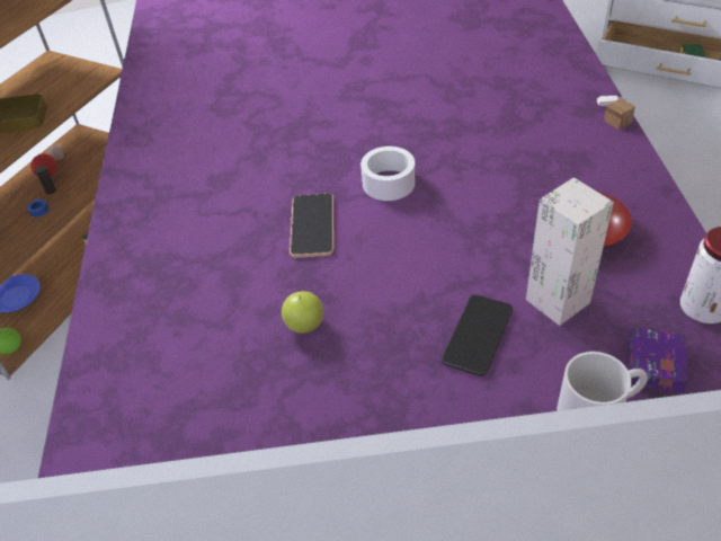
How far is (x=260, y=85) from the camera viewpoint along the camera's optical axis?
1.68 m

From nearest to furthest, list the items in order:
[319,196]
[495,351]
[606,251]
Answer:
[495,351] → [606,251] → [319,196]

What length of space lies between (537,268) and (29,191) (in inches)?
61.18

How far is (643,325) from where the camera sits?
1.15 meters

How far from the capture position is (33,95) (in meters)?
1.93

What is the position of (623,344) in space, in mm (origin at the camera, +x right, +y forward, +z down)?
(390, 1129, 109)

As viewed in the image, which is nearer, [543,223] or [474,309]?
[543,223]

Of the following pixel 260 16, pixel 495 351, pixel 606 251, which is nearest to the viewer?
pixel 495 351

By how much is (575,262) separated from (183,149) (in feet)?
2.76

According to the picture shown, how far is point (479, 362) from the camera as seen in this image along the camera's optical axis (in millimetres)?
1113

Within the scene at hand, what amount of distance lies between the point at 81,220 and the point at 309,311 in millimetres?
1504

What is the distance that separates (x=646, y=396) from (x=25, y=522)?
799 millimetres

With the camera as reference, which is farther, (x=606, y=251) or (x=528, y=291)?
(x=606, y=251)

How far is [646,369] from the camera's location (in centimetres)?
106.4

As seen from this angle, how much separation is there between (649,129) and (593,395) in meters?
1.74

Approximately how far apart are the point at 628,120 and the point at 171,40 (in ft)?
3.52

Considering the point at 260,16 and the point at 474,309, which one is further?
the point at 260,16

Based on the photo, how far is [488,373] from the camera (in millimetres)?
1108

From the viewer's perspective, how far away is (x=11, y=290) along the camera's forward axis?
2200 mm

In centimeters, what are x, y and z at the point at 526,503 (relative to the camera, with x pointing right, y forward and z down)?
(16.9, 77.4, 23.6)

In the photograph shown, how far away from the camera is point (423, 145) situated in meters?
1.49

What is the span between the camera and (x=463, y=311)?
1.18m

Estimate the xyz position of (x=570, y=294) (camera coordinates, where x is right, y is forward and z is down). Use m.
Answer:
(0.309, 1.120, 0.036)
